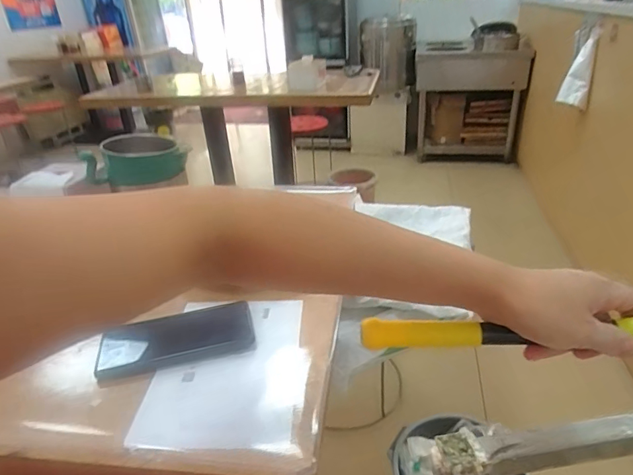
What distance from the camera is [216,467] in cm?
38.0

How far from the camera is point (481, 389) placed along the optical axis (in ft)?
4.23

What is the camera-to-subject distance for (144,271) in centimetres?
31.2

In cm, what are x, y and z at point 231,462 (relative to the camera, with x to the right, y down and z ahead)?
(-7.1, 18.9, 38.1)

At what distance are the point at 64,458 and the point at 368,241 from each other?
321 mm

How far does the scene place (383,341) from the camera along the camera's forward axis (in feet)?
1.25

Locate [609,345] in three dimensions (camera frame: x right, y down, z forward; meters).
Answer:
(0.221, 0.082, 0.338)

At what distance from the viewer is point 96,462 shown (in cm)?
38.9

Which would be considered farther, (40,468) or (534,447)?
(40,468)

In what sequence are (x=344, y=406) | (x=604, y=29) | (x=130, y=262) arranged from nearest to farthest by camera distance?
(x=130, y=262), (x=344, y=406), (x=604, y=29)

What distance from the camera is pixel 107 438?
15.79 inches

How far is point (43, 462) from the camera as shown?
15.51 inches

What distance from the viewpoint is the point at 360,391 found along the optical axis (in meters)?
1.32

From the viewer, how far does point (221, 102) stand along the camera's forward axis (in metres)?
1.87

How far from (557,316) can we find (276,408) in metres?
0.26

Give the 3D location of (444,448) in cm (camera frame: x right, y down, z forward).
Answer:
(10.3, 16.9, 36.2)

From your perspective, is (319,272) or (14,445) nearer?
(319,272)

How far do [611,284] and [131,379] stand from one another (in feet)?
1.46

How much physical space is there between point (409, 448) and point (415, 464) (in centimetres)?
3.2

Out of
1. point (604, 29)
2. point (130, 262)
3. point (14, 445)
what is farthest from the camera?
point (604, 29)

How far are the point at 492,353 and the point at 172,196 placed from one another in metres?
1.22

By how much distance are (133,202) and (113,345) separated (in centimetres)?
25.7

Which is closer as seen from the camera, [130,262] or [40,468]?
[130,262]
